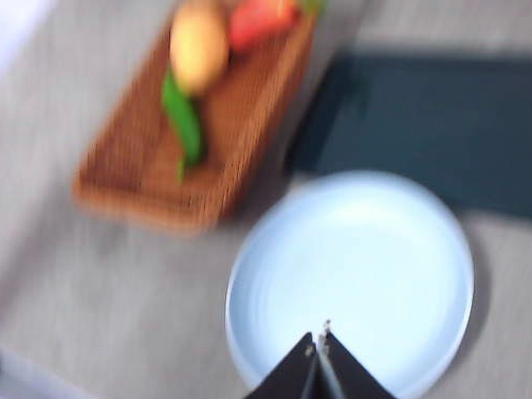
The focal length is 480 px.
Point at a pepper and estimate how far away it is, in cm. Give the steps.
Position in the image: (184, 119)
Edges: (174, 77), (191, 166)
Span in pixels = sqrt((191 - 174)**2 + (166 - 77)**2) = 91 px
Actual span ~ 9.7 cm
Distance from the camera = focal length * actual span / span in pixels = 480 * 9.7 / 91 = 51.2 cm
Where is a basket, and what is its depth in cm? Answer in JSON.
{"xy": [125, 179], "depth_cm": 48.9}
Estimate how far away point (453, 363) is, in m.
0.341
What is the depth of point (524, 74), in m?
0.404
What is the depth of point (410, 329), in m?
0.360
